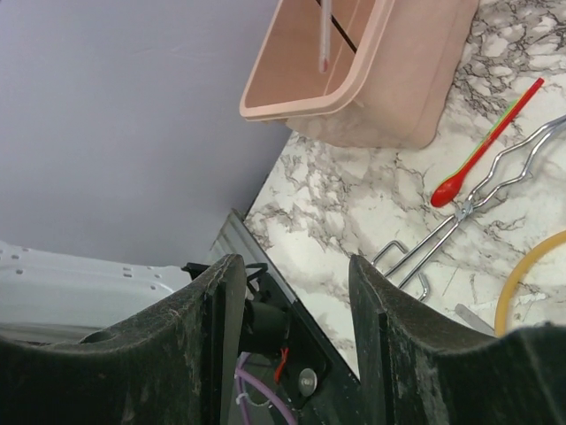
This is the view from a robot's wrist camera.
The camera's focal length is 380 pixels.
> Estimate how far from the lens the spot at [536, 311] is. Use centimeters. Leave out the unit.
27.3
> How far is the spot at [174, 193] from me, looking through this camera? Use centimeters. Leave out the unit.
67.6
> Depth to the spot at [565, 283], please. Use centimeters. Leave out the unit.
26.3
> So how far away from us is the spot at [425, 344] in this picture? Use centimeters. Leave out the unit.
6.1
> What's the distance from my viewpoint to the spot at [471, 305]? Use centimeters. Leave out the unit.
31.5
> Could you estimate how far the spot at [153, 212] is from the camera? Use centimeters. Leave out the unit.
67.5
